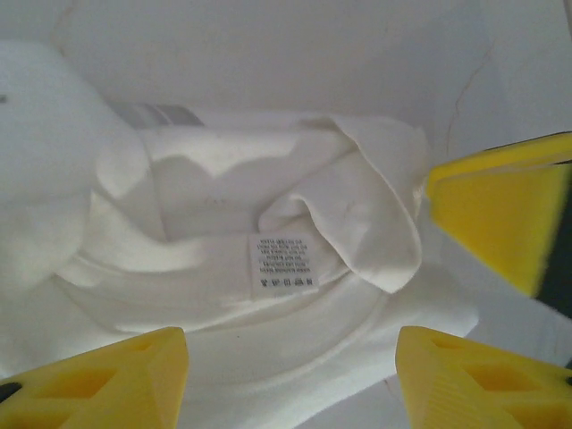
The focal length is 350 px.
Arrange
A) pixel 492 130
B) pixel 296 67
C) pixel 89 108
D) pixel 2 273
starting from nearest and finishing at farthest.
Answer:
pixel 2 273, pixel 89 108, pixel 296 67, pixel 492 130

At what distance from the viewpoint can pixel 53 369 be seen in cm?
6.9

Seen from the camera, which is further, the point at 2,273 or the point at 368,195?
the point at 368,195

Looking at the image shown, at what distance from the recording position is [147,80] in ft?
0.560

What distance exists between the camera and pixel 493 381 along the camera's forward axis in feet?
0.237

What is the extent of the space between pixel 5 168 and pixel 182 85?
0.318 ft

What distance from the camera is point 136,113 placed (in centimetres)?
16.3

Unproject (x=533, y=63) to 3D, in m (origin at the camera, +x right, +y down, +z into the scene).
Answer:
(0.266, -0.162, 0.376)

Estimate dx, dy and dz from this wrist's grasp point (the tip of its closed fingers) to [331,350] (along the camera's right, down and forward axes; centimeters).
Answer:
(1.9, 2.7, 6.6)

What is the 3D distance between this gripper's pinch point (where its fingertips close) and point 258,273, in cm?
5.3

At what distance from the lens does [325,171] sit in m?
0.165

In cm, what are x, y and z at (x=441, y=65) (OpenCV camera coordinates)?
(12.9, -12.4, 29.2)

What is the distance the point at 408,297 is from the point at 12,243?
0.168m

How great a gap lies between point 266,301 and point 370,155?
0.275 ft

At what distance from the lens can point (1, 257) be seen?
95 millimetres

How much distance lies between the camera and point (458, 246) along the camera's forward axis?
28.4 centimetres

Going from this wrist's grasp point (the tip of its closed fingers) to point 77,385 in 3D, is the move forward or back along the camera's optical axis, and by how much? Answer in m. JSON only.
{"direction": "back", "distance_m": 0.022}

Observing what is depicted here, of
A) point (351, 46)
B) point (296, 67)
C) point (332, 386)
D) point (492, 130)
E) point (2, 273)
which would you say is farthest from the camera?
point (492, 130)

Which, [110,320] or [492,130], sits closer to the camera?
[110,320]

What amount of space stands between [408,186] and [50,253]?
6.01 inches

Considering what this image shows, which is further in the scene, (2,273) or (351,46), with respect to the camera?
(351,46)

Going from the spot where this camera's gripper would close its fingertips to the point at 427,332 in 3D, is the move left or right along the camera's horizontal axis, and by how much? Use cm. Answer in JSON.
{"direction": "right", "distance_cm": 3.3}

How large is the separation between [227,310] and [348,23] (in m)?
0.210

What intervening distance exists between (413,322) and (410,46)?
21.3 cm

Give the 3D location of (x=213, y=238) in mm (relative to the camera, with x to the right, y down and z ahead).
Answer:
(-29, 10, 140)

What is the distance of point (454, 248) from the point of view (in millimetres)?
280

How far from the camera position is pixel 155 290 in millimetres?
131
